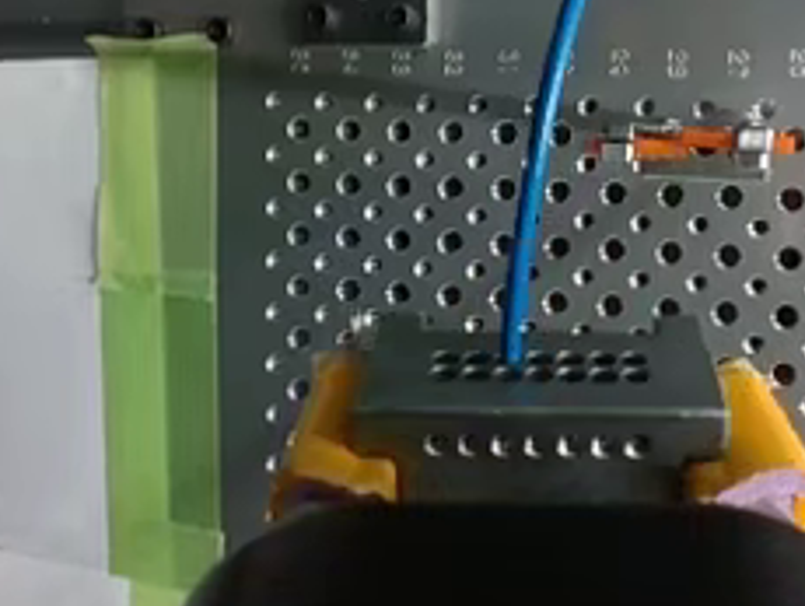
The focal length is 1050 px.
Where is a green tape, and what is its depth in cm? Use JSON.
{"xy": [159, 75], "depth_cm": 40.5}
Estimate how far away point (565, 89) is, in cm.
36.8
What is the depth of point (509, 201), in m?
0.38
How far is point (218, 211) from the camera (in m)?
0.41
